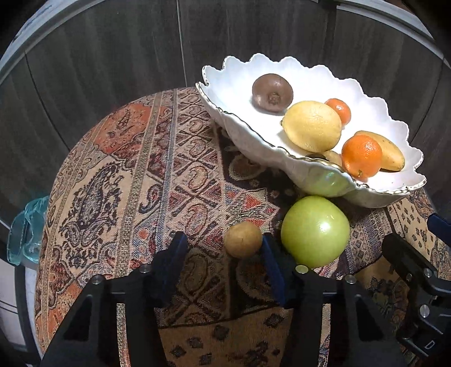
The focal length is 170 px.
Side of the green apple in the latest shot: right.
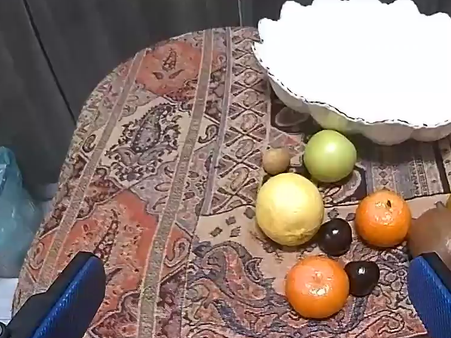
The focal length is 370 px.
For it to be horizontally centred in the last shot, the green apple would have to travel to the left.
